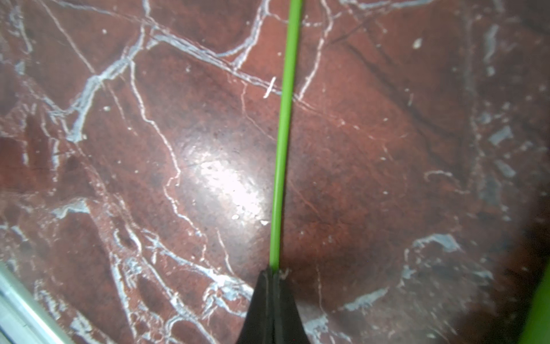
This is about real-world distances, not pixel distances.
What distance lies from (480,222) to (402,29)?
7.8 centimetres

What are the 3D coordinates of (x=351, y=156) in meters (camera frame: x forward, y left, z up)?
(0.084, -0.035, 0.005)

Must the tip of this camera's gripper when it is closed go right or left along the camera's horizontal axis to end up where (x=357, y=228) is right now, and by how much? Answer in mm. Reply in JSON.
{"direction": "right", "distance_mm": 39}

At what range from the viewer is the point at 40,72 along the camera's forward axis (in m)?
0.114

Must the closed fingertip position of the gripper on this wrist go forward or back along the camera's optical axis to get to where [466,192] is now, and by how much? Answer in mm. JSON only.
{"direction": "back", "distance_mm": 18}

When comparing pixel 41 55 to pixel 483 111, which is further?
pixel 41 55

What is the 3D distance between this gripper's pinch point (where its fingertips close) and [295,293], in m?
0.016

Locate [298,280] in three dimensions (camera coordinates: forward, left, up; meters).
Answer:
(0.097, -0.014, -0.052)

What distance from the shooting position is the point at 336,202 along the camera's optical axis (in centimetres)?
8.8

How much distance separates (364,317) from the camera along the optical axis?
0.093m

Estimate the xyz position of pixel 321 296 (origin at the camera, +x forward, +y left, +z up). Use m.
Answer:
(0.096, -0.025, -0.059)

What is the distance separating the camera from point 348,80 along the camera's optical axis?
80mm

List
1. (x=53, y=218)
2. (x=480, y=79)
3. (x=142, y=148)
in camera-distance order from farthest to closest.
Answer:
1. (x=53, y=218)
2. (x=142, y=148)
3. (x=480, y=79)

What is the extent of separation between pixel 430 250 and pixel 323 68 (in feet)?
0.282

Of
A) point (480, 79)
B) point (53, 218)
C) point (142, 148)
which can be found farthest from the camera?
point (53, 218)

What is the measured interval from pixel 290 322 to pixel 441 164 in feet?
0.264

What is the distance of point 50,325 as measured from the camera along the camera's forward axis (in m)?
0.144

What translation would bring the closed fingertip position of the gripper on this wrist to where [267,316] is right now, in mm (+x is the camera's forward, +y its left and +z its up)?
(-27, 1, 2)

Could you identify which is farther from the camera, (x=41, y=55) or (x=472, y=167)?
(x=41, y=55)

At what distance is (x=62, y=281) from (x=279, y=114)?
184 mm

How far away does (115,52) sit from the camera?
10.1 centimetres

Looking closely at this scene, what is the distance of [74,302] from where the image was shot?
0.136 m

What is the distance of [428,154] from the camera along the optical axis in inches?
3.08

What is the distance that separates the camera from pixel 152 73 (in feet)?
0.324

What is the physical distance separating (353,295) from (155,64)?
145 mm

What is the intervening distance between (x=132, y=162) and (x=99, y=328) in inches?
4.59

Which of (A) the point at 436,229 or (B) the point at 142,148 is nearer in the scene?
(A) the point at 436,229
